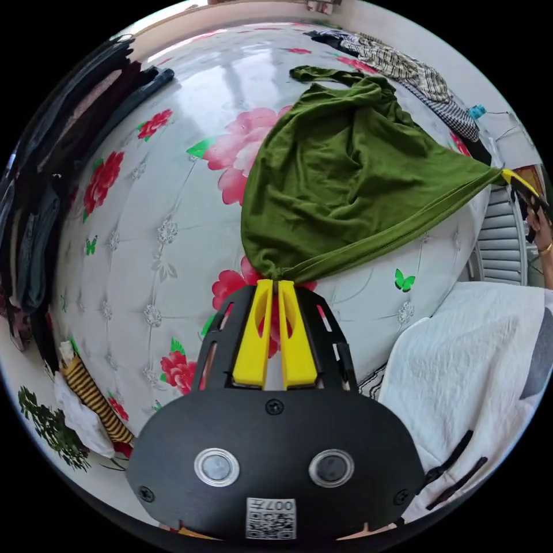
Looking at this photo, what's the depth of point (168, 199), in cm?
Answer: 18.2
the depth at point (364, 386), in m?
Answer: 0.201
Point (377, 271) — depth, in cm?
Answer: 19.0
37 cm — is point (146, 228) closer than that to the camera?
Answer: Yes
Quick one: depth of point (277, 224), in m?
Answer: 0.188
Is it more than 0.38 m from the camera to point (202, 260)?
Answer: No
